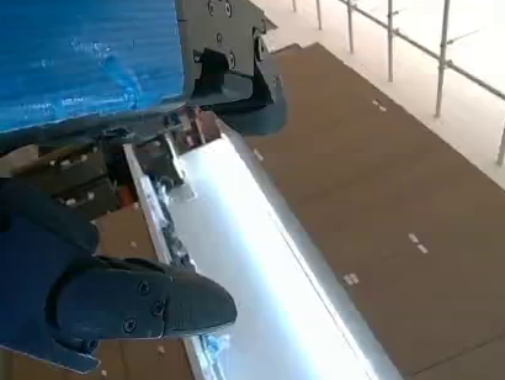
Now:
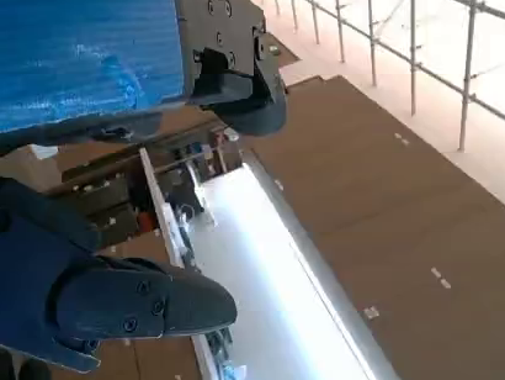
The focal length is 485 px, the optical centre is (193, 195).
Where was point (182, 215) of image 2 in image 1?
[162, 187]
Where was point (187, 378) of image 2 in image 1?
[170, 349]
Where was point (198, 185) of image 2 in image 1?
[177, 157]
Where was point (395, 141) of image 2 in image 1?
[374, 108]
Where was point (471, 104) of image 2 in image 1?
[447, 70]
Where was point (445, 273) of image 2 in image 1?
[422, 238]
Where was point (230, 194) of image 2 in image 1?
[210, 165]
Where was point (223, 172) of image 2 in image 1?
[202, 143]
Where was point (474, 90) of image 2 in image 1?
[451, 56]
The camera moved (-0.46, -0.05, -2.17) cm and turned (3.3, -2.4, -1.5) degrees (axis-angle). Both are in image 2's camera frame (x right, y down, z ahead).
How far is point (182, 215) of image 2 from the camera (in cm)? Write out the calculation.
Same point in image 1: (162, 187)
Lens distortion: small
With the camera's turn undone = (162, 187) rotated by (-3.3, 2.4, 1.5) degrees = (182, 214)
Disparity in y = 214 - 215 = -1 px, too small to triangulate
Estimated depth ≈ 328.6 cm
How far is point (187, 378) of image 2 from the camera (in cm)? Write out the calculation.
Same point in image 1: (170, 349)
Lens distortion: small
With the camera's turn undone = (170, 349) rotated by (-3.3, 2.4, 1.5) degrees = (186, 380)
Disparity in y = 380 - 378 = 2 px, too small to triangulate
Estimated depth ≈ 196.9 cm
